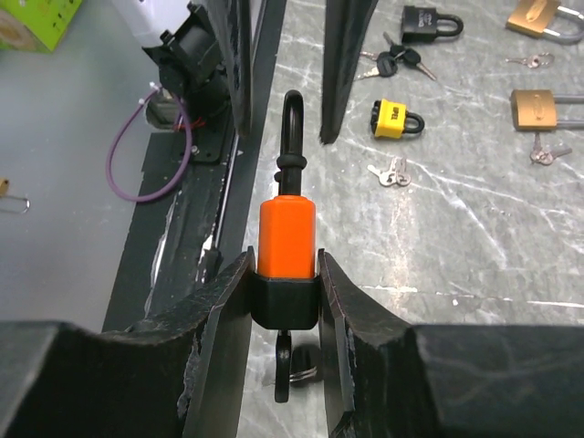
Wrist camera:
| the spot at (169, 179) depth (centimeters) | 49.6 |
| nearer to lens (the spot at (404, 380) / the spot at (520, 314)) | spot at (404, 380) |
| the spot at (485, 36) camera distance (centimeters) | 52.4 |
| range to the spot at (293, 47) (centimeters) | 56.4 |
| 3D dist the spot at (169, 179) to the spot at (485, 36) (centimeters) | 50.5 |
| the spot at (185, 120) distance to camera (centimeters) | 50.6 |
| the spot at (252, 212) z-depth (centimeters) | 46.9 |
